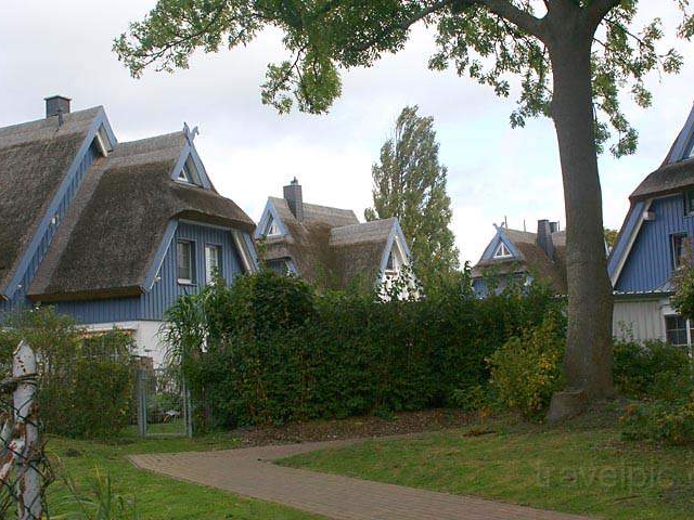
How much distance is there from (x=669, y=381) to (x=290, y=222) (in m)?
32.3

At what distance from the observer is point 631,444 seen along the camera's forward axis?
33.2 feet

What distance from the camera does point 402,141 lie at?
5420cm

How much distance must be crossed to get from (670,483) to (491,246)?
143 ft

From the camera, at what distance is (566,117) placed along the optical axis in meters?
14.2

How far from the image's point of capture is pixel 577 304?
45.0ft

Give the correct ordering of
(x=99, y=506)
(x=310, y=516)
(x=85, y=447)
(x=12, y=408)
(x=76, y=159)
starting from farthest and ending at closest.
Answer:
(x=76, y=159)
(x=85, y=447)
(x=310, y=516)
(x=99, y=506)
(x=12, y=408)

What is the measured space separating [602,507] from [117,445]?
32.2ft

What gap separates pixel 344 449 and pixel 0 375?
304 inches

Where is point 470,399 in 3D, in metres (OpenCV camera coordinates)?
(2.21, 2.51, 15.77)

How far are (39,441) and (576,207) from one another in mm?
11663

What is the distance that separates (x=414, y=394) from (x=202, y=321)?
13.8ft

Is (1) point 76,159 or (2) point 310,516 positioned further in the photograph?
(1) point 76,159

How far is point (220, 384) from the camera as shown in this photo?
1590 centimetres

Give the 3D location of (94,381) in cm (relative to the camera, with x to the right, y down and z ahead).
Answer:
(-457, 221, 1600)

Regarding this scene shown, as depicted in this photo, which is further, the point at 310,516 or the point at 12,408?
the point at 310,516

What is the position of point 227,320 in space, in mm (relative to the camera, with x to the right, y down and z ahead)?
(-2215, 1113, 16291)

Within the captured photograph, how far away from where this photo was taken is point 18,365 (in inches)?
134

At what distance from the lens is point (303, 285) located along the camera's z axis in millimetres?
16470

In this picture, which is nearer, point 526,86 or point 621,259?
point 526,86

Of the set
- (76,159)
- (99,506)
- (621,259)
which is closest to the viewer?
(99,506)

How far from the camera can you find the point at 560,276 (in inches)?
1975

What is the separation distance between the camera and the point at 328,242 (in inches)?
1757
